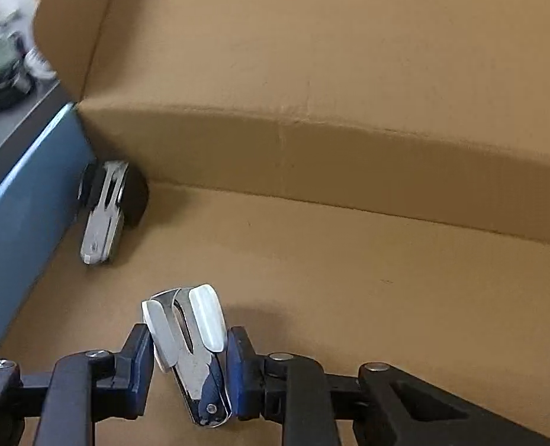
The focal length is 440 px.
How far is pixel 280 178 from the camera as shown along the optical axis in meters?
0.222

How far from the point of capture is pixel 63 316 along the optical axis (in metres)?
0.190

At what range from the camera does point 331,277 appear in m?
0.202

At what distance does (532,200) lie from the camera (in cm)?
19.0

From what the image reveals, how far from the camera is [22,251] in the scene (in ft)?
0.620

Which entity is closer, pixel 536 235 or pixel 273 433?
pixel 273 433

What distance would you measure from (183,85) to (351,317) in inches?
5.27

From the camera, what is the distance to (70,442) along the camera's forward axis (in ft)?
0.191

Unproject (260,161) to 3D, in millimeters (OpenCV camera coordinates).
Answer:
(-7, -30, 218)

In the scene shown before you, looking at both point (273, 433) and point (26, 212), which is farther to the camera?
point (26, 212)

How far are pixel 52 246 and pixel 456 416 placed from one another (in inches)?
8.21

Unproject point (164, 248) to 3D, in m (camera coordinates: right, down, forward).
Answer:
(-0.055, 0.013, 0.215)

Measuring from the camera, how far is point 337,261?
20.7 centimetres

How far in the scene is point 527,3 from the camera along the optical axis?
183 millimetres

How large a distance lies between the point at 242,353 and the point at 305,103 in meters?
0.124

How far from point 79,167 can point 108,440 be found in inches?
5.78

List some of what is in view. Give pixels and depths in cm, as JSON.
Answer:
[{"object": "white-handled staple remover", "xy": [187, 343], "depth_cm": 13.8}]
